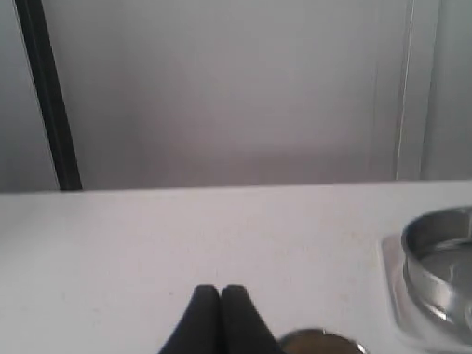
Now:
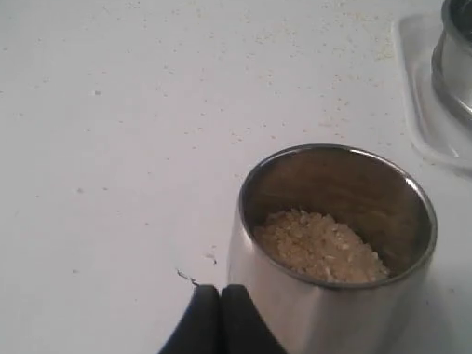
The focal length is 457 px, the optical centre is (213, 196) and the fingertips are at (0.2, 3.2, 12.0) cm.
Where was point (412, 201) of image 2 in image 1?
out of view
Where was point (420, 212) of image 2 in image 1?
out of view
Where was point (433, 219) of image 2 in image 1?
out of view
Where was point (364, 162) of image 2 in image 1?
[335, 340]
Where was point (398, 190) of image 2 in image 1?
[358, 353]
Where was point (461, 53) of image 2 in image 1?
[415, 267]
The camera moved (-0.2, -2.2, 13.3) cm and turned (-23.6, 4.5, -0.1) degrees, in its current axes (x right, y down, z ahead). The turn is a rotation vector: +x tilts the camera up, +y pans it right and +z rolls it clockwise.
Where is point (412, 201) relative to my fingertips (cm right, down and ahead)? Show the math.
Match in image 1: out of view, so can't triangulate
Depth ≈ 16.6 cm
Right of the camera = (x - centre x) × depth / focal length = (412 - 213) × 16.6 / 457 = 7.2 cm
Down from the camera = (y - centre y) × depth / focal length = (201 - 196) × 16.6 / 457 = 0.2 cm
From the fingertips = (right, down, depth) - fingertips = (7.2, 0.2, 16.6) - (0.2, 3.2, 12.0) = (7.0, -3.0, 4.6) cm
Between the fingers? no
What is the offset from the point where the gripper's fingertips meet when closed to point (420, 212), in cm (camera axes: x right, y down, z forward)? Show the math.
Match in image 1: out of view, so can't triangulate
Depth ≈ 16.2 cm
Right of the camera = (x - centre x) × depth / focal length = (420 - 213) × 16.2 / 457 = 7.3 cm
Down from the camera = (y - centre y) × depth / focal length = (212 - 196) × 16.2 / 457 = 0.6 cm
From the fingertips = (right, down, depth) - fingertips = (7.3, 0.6, 16.2) - (0.2, 3.2, 12.0) = (7.1, -2.6, 4.2) cm
Between the fingers? no
